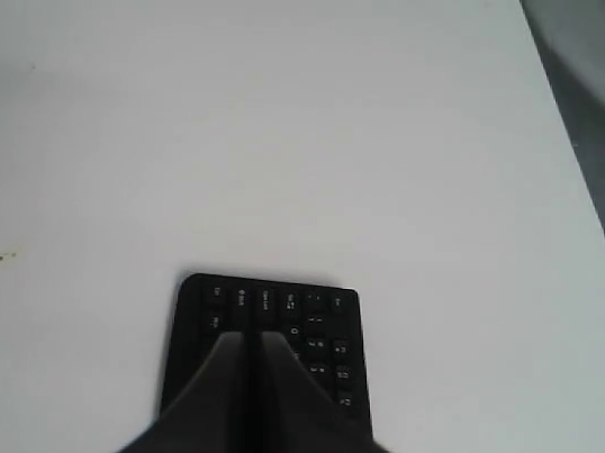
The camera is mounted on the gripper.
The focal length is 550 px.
1. What depth does the camera see the keyboard at (318, 326) at?
414 millimetres
2. In which direction and by how much should the end effector translate sideways to align with the keyboard at (318, 326)?
right 57 millimetres
